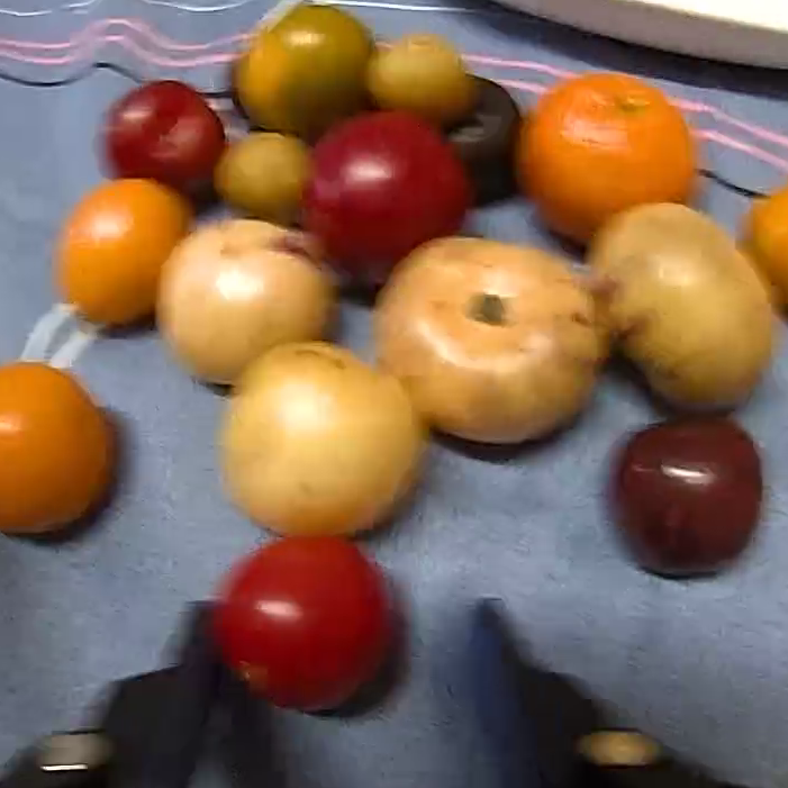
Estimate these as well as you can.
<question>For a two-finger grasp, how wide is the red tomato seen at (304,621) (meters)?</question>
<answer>0.030m</answer>
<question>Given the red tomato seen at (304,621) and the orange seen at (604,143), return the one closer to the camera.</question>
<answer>the red tomato</answer>
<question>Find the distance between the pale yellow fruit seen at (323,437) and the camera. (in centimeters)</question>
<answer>11.7cm</answer>
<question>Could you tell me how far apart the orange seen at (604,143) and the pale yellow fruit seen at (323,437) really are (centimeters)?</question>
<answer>9.5cm</answer>
